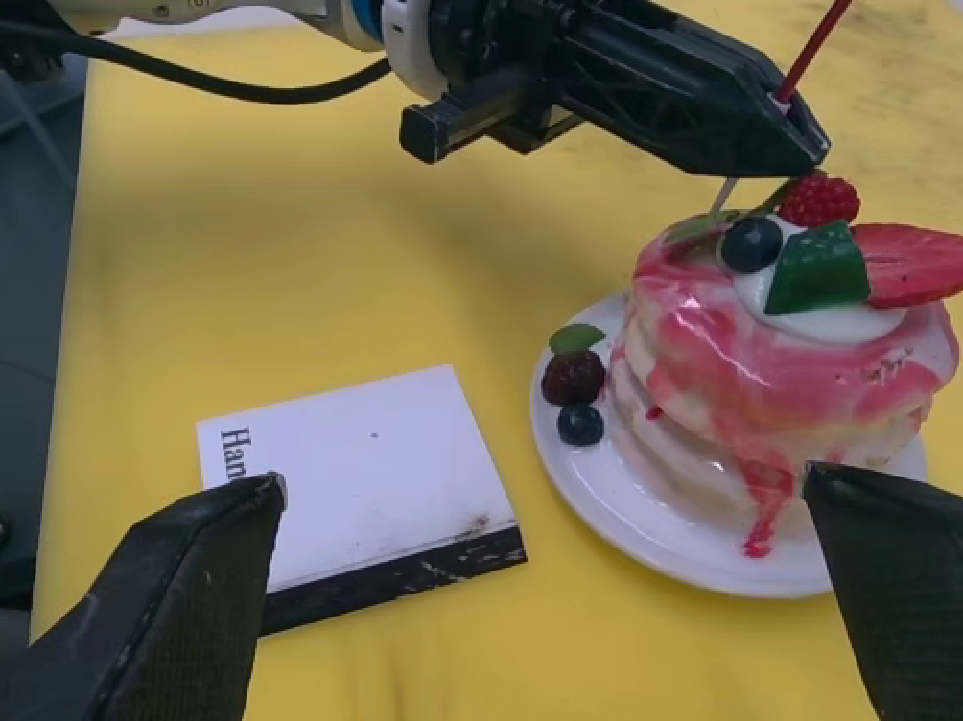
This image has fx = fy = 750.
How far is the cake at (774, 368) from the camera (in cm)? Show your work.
Physical size ≈ 9.1 cm
Edges: (713, 518), (849, 188)
Size in the image = √((849 - 713)² + (518 - 188)²) = 357 px
Distance = focal length · physical size / size in the image = 750 · 9.1 / 357 = 19.1 cm
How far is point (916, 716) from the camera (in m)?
0.078
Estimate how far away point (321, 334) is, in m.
0.266
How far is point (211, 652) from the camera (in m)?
0.076
